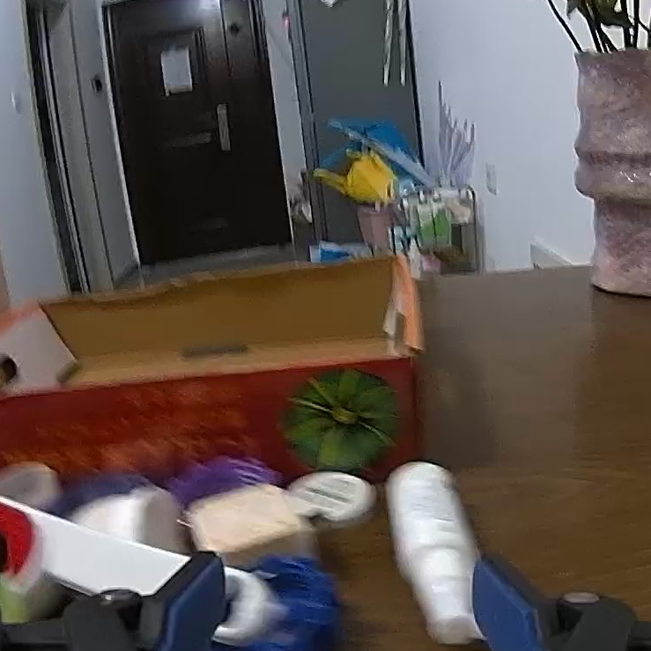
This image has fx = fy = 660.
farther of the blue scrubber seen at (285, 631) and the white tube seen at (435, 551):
white tube
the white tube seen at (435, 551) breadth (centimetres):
3.2
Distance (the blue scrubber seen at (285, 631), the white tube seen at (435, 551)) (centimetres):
6.8
